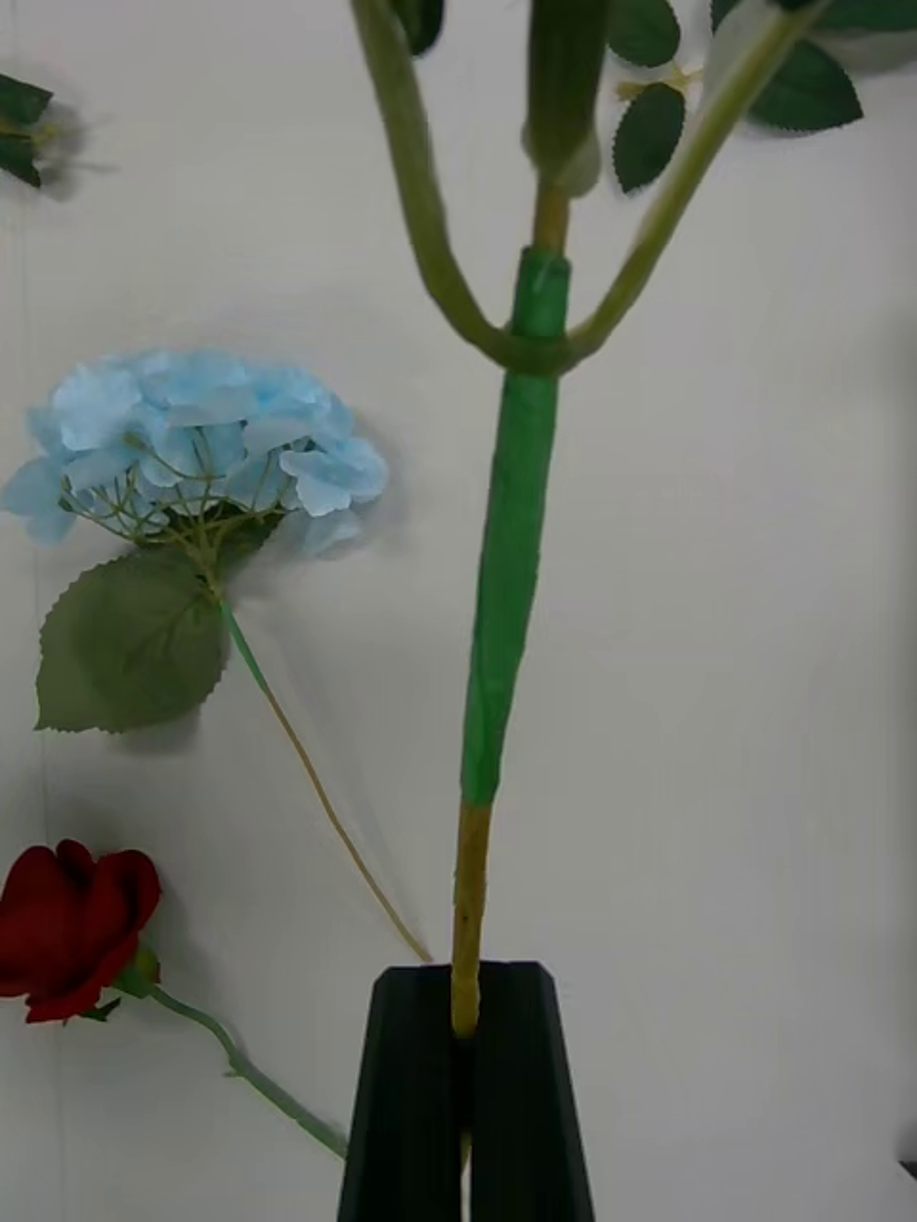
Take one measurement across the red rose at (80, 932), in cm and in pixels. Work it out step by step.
Real span ≈ 7.4 cm
Opposite edges: (80, 844), (80, 1012)
Span in pixels = 1012 - 844 = 168 px
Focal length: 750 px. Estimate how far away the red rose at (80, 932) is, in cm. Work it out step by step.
Depth = focal length × real span / span in pixels = 750 × 7.4 / 168 = 33.0 cm
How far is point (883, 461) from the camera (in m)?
0.314
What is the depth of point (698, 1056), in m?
0.328
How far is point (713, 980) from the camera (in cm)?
32.7
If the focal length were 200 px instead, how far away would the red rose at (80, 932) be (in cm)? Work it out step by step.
Depth = focal length × real span / span in pixels = 200 × 7.4 / 168 = 8.8 cm
